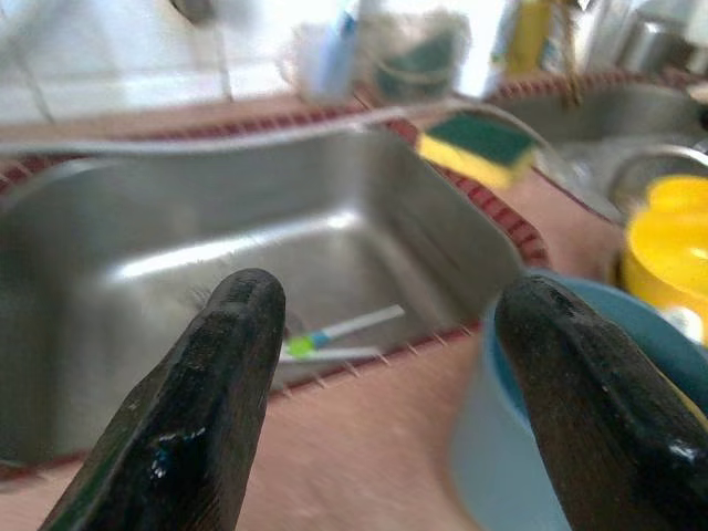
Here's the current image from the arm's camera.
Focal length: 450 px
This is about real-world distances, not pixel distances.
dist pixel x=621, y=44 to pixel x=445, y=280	0.509 metres
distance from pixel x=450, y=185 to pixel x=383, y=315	0.162 metres
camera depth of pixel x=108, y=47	0.457 metres
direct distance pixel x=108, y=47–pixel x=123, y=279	0.245 metres
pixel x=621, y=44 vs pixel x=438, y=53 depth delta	0.186 metres
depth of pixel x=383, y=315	0.499 metres
